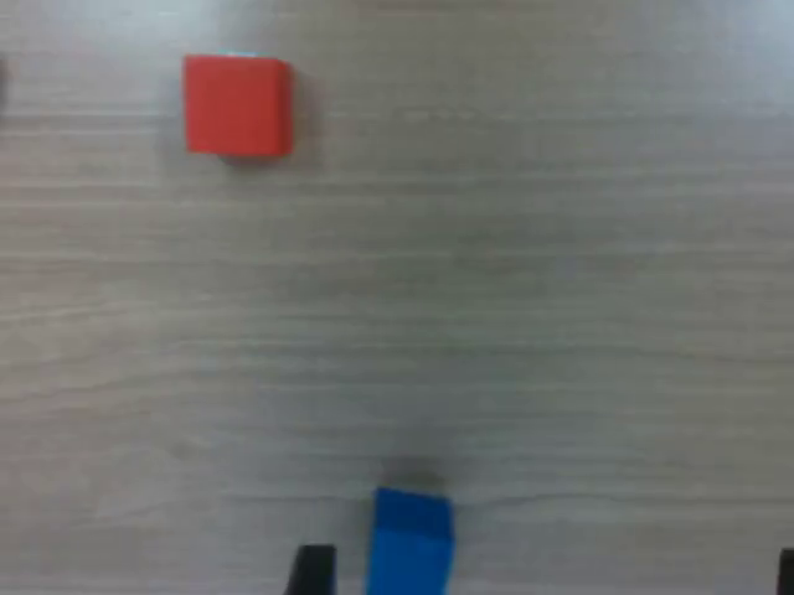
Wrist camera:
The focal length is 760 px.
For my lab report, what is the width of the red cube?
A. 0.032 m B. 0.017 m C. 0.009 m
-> A
